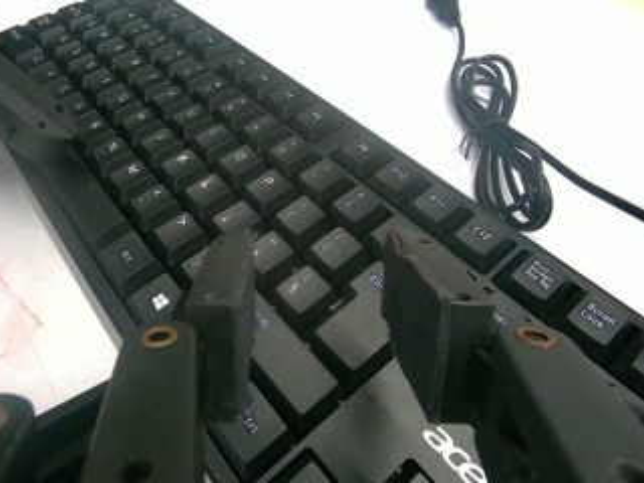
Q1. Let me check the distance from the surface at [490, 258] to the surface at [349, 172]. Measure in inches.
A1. 2.4 inches

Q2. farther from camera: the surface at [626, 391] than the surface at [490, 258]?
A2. no

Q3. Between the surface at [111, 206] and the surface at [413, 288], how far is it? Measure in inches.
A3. 5.0 inches

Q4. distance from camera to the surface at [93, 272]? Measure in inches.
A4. 5.9 inches

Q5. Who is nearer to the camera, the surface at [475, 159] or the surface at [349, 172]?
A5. the surface at [349, 172]

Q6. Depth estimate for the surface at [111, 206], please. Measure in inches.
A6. 6.4 inches

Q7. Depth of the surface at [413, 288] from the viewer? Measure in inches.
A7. 3.3 inches

